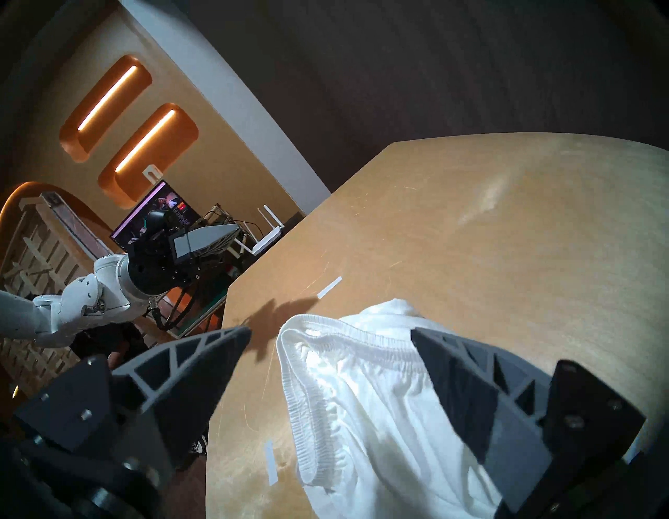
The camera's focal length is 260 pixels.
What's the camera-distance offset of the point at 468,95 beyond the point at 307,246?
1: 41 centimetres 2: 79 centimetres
1

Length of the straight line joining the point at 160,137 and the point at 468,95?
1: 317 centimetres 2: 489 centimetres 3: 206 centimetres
3

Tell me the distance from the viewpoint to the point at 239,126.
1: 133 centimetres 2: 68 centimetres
1

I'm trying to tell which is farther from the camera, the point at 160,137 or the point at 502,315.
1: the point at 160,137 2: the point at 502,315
1

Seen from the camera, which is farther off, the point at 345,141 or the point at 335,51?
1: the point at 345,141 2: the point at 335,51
1

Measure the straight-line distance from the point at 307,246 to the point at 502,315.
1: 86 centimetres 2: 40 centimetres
2

